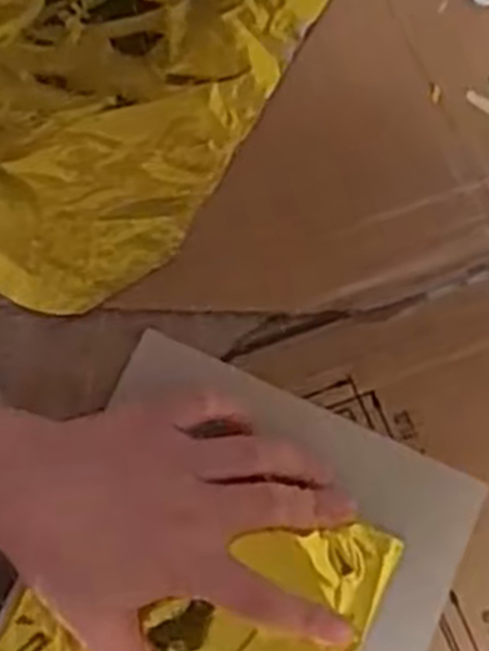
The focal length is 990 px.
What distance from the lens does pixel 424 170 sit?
48.0 centimetres

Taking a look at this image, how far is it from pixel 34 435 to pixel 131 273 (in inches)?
3.86

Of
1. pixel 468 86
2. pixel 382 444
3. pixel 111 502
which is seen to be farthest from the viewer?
pixel 468 86

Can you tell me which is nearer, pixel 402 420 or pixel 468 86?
pixel 402 420

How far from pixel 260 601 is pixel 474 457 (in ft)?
0.366

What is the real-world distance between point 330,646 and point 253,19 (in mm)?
302

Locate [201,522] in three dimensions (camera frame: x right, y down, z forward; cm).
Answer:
(-1.8, 7.9, 40.3)

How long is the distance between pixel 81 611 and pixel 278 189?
0.212m

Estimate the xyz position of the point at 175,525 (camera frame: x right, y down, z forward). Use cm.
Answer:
(-2.8, 8.0, 40.2)

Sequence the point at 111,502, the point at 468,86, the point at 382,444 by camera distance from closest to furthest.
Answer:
1. the point at 111,502
2. the point at 382,444
3. the point at 468,86

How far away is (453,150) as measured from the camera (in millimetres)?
488

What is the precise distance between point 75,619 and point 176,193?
0.651ft

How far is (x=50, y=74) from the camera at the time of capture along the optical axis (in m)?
0.488

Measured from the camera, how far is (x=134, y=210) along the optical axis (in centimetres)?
46.9

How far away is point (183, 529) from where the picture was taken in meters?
0.403

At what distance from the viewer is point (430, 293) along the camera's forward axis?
0.464 meters

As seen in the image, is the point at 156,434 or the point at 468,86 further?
the point at 468,86

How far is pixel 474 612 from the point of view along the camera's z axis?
41.9 cm

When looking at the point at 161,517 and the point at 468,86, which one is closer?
the point at 161,517

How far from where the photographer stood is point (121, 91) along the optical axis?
1.591 feet

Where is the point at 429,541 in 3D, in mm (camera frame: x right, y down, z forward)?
(77, 90, 426)

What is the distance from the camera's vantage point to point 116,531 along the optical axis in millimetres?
398
